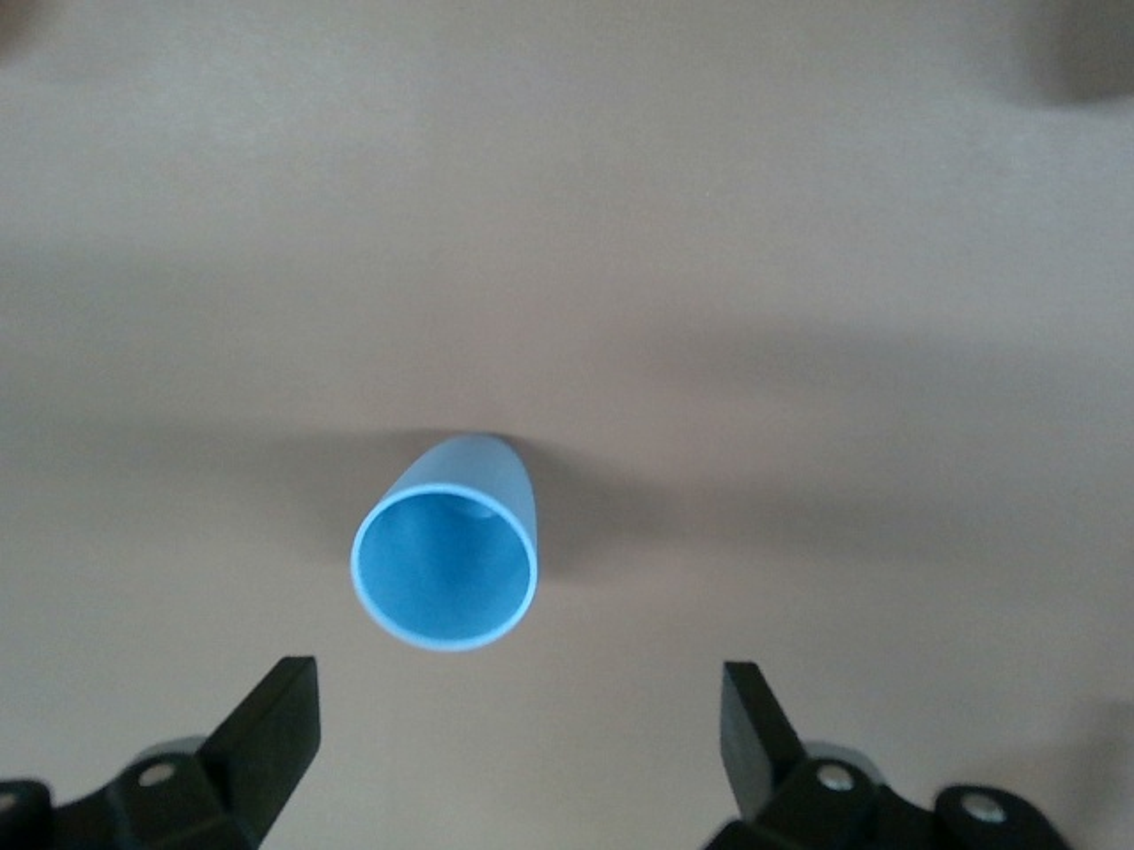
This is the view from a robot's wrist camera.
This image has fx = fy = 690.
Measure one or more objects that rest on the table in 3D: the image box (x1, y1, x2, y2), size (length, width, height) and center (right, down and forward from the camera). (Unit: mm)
1. blue plastic cup: [351, 436, 537, 652]; [78, 77, 104]; [-52, 45, 339] mm

